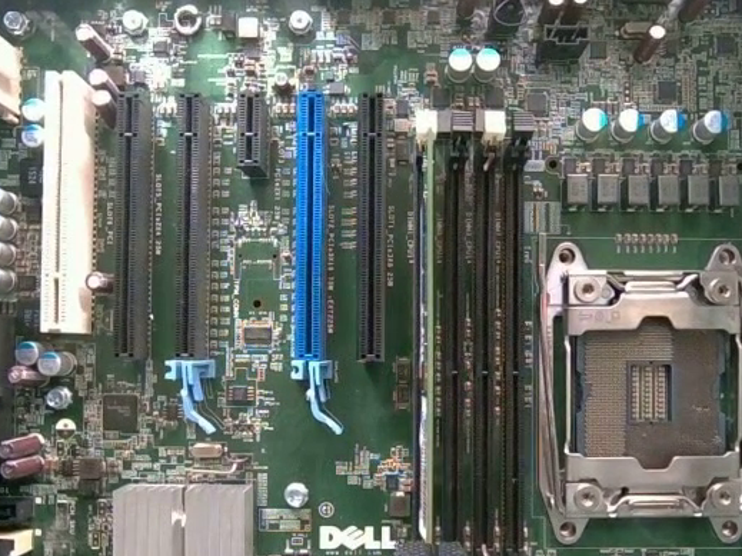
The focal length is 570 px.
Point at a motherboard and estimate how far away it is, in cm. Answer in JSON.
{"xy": [365, 289], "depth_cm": 19.3}
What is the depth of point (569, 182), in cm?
19.3
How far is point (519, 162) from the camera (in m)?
0.191
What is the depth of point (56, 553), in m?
0.194
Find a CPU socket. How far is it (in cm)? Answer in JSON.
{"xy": [651, 385], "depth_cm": 19.4}
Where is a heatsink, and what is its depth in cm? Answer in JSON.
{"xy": [183, 539], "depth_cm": 18.8}
